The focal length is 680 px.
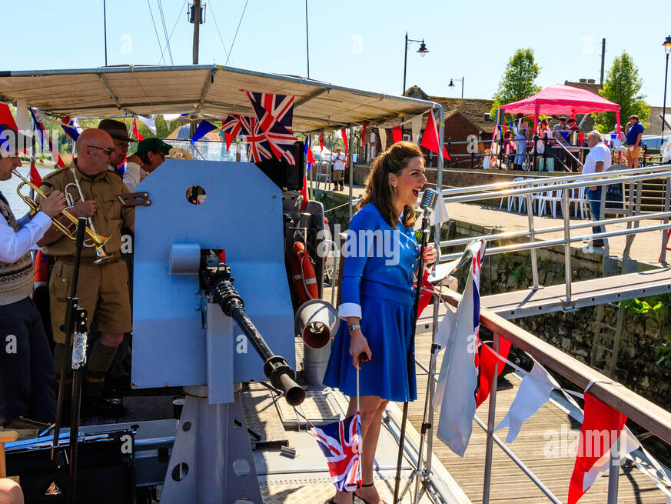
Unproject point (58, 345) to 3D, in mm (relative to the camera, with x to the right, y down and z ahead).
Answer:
(-1816, 613, 4499)

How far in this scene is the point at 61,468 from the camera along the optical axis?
2.65 m

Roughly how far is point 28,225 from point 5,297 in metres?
0.40

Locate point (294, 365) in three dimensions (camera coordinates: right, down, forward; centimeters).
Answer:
(-16, 45, 267)

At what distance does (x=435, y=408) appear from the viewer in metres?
3.72

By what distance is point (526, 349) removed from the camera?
2.60 meters

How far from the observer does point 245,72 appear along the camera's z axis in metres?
3.73

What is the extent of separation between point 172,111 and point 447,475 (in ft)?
14.5

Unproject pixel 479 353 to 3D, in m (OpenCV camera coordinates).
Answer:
(0.66, 0.46, 3.07)

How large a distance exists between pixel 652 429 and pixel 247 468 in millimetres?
1800

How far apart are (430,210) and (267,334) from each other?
1.52 meters

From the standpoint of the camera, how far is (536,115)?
1830 cm

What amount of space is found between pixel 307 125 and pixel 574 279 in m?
5.71

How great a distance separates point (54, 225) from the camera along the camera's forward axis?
13.8ft

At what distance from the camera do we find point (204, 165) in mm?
2963

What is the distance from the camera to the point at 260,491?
3.01 m

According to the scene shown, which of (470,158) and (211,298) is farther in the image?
(470,158)

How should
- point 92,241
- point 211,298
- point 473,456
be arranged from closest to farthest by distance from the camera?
point 211,298 → point 92,241 → point 473,456

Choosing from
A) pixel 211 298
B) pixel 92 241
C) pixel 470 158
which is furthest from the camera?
pixel 470 158

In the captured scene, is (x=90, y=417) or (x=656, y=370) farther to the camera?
(x=656, y=370)

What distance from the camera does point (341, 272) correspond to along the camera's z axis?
3.02 meters

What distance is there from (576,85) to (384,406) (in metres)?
67.1

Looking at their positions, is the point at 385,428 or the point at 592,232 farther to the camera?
the point at 592,232
